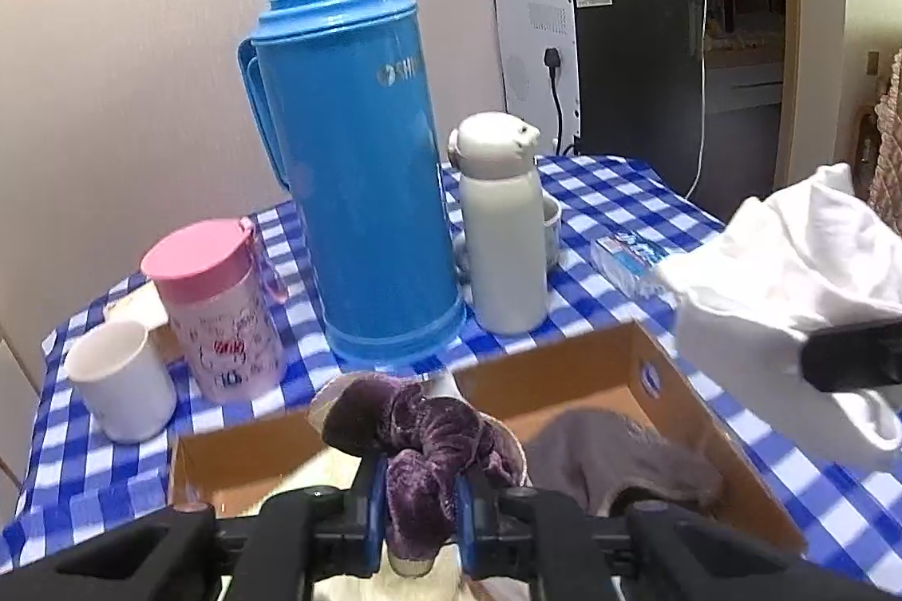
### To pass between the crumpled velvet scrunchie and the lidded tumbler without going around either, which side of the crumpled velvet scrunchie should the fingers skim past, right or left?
left

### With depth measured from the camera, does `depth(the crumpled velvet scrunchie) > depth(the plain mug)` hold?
no

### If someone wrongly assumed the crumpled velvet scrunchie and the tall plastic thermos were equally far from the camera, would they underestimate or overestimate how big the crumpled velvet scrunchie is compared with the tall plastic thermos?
overestimate

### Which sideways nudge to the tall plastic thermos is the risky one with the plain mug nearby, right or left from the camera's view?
left

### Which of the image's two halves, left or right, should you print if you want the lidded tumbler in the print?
left

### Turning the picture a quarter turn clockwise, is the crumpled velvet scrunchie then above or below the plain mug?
below

